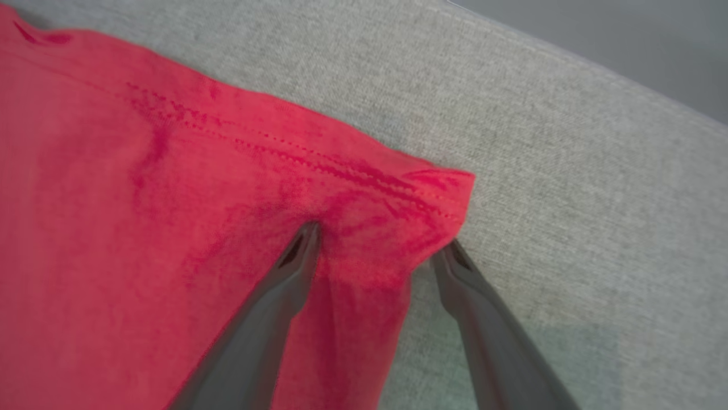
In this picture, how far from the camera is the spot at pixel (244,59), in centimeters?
11.7cm.
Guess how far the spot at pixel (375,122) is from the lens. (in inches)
4.4in.
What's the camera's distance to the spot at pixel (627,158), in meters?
0.100m.
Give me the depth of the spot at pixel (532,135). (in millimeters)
102mm.
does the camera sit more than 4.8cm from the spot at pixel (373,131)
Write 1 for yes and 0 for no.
1
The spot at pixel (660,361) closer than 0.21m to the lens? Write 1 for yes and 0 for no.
1
